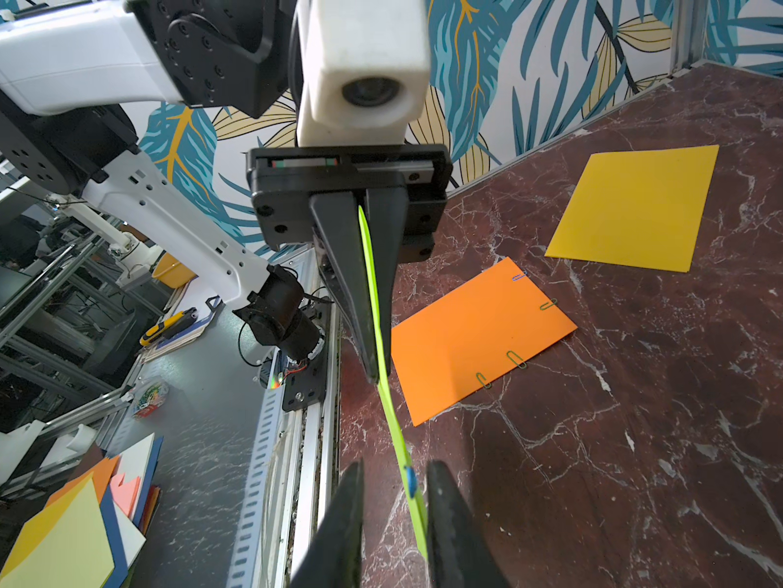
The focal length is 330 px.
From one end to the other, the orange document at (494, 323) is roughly 21.0 cm.
